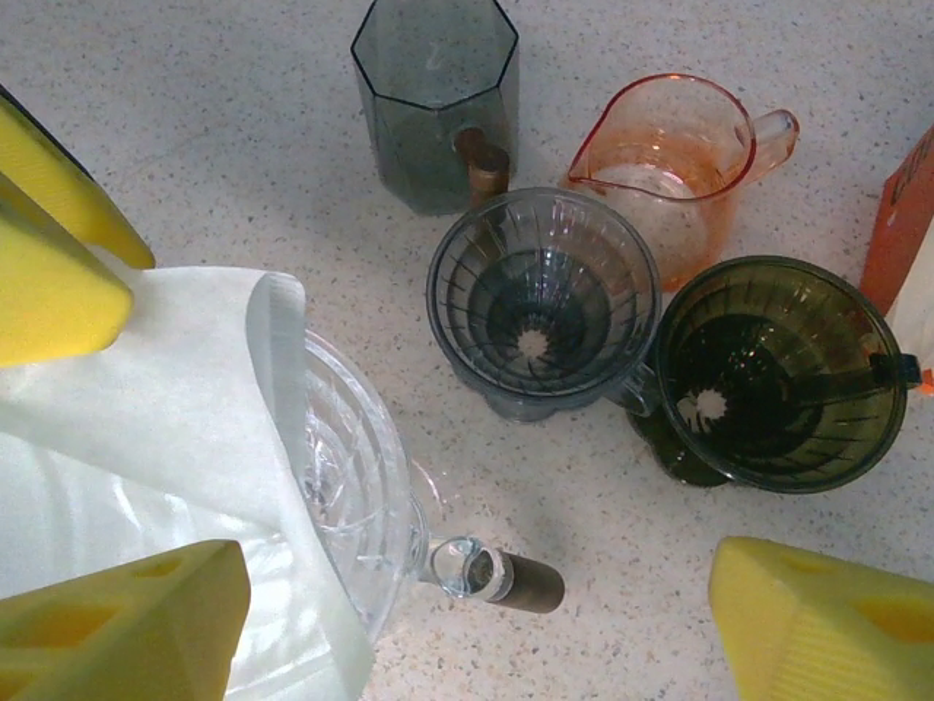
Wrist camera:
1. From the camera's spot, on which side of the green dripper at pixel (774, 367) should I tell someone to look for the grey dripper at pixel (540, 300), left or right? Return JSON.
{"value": "left"}
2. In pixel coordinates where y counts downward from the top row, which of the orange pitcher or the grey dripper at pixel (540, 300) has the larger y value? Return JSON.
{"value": "the grey dripper"}
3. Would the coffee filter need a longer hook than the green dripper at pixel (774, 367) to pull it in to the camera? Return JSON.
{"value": "no"}
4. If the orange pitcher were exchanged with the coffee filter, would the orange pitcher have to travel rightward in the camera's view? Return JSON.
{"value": "no"}
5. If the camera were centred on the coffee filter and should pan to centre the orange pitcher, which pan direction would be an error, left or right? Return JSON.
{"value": "left"}
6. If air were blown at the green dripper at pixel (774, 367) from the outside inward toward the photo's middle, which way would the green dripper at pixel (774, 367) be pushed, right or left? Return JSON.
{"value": "left"}
